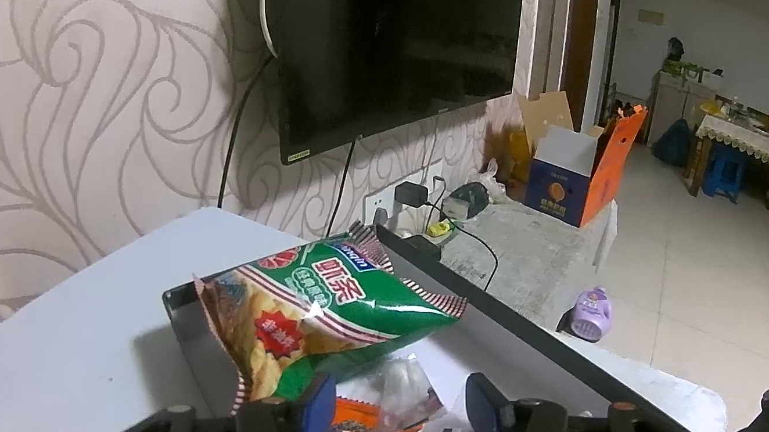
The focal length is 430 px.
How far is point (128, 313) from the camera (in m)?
0.285
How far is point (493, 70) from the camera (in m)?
1.046
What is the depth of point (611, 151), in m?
1.173
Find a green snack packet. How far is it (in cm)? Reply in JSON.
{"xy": [292, 315], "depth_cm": 19.8}
